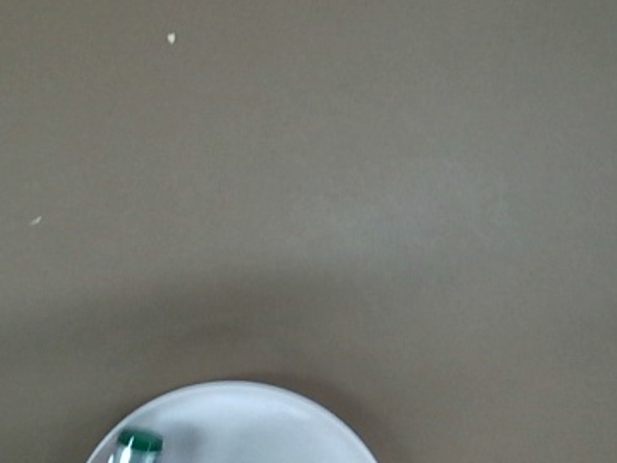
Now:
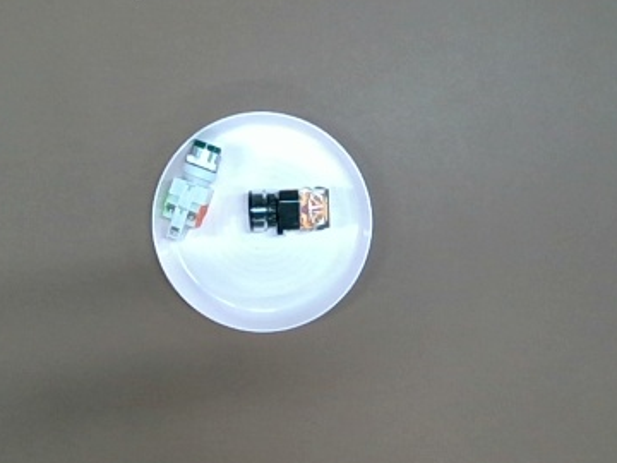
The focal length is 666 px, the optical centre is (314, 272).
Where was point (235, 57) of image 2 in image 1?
[179, 295]
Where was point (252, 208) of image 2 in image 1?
out of view
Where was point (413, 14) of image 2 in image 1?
[438, 216]
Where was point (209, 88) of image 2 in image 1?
[144, 342]
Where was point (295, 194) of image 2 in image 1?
out of view
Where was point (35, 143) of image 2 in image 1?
out of view
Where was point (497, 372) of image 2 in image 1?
out of view
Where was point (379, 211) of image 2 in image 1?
out of view
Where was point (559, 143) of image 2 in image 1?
out of view
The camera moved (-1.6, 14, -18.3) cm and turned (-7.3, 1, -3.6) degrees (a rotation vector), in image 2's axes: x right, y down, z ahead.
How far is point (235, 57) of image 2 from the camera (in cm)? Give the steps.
Same point in image 1: (179, 295)
Lens distortion: small
Without the rotation = (179, 295) rotated by (7.3, -1, 3.6) degrees = (168, 201)
Shift in y = 201 - 57 = 144 px
Pixels from centre = 201 - 272 = -71 px
Depth = (focal length × move down - pixels from centre × move ahead) / shift = (666 × 14 - (-71) × (-18.3)) / 144 = (9324 - 1299.3) / 144 = 8024.7 / 144 = 55.7 cm
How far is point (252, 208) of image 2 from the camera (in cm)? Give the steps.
Same point in image 1: out of view, so can't triangulate
Depth ≈ 54.7 cm
